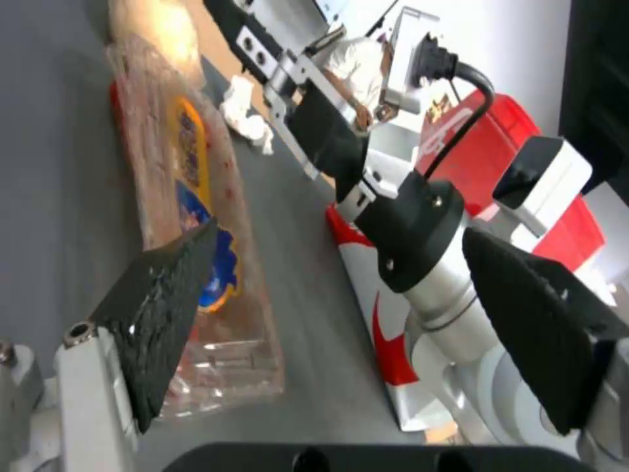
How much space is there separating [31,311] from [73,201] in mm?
55

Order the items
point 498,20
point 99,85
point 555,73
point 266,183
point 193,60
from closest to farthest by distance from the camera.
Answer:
point 99,85 < point 193,60 < point 266,183 < point 498,20 < point 555,73

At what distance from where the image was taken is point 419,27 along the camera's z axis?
0.18m

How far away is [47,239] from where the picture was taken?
0.509 feet

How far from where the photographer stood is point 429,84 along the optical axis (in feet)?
0.59

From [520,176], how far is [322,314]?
0.23 meters

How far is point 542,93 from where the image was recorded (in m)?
4.40

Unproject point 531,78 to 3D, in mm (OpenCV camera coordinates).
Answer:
(2860, -1565, 4181)

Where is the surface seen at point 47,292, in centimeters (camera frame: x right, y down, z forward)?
(-12.5, 2.0, 14.5)

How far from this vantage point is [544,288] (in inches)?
3.25

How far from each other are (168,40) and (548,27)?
192.74 inches

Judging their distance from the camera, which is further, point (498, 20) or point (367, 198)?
point (498, 20)

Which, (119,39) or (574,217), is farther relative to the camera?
(574,217)

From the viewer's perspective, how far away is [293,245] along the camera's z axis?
1.272 ft

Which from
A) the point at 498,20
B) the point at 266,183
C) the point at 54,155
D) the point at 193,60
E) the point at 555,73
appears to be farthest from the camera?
the point at 555,73

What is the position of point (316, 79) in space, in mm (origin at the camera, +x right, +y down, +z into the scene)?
(0, -66, 179)

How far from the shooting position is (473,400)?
0.22 metres

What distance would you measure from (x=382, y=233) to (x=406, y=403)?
0.25 metres

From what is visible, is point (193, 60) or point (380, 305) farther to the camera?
point (380, 305)

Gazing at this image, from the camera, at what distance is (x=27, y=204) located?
15.4 centimetres

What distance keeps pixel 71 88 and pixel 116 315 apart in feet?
0.62

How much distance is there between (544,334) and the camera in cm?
8.3
